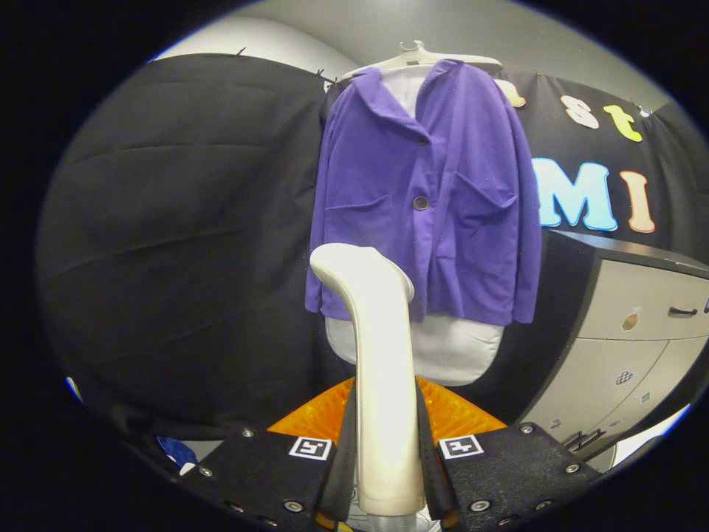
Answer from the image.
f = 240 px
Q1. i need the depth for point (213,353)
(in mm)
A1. 774 mm

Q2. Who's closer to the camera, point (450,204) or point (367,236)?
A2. point (450,204)

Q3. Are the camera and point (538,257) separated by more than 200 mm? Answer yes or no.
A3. yes

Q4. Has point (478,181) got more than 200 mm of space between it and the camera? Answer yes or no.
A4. yes

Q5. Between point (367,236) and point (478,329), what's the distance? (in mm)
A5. 247 mm

